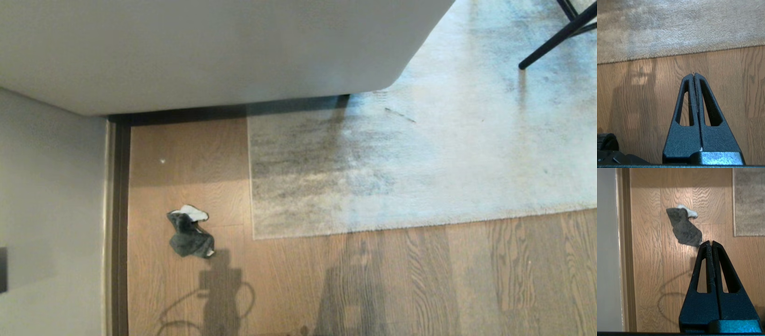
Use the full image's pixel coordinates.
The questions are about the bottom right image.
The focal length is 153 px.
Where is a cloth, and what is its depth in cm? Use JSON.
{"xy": [684, 227], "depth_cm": 52.5}
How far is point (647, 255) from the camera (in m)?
0.605
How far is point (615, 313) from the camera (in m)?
0.507
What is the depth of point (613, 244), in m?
0.496
